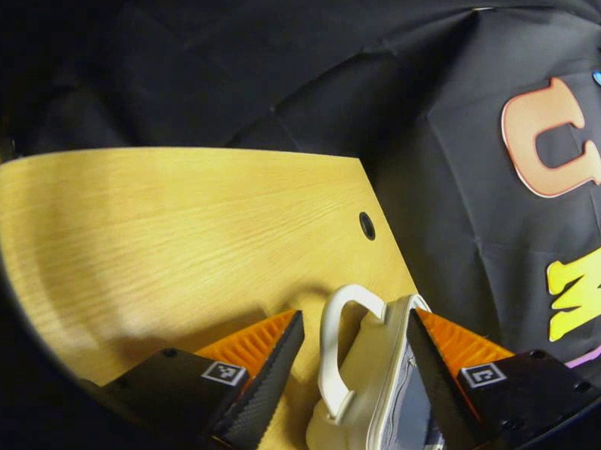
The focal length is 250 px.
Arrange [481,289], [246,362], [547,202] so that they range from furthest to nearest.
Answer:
[481,289] → [547,202] → [246,362]

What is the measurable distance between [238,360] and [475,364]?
0.331 feet

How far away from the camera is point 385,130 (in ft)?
1.51

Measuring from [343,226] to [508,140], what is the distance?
1.325 ft

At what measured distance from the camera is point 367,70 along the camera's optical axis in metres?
0.41

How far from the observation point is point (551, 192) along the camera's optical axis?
29.6 cm

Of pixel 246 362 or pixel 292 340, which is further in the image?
pixel 292 340

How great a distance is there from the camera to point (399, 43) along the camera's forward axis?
13.21 inches

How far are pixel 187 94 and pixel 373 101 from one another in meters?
0.42

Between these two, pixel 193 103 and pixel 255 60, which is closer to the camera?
pixel 255 60

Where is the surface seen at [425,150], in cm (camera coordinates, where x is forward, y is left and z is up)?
(42.2, -24.7, 17.4)

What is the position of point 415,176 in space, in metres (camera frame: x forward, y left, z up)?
(0.450, -0.235, 0.115)

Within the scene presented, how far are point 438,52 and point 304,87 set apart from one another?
0.31 m

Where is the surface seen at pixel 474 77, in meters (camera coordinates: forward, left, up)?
(0.314, -0.336, 0.355)

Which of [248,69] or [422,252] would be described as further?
[422,252]

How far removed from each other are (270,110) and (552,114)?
668 millimetres

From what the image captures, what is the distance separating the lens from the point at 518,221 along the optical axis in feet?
1.16

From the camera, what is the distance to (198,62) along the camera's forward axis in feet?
1.11

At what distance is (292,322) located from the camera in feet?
0.44

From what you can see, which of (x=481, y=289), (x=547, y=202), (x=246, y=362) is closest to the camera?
(x=246, y=362)

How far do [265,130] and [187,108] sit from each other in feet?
0.71

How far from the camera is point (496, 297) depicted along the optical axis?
0.41 meters

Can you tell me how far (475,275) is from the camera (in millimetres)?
430
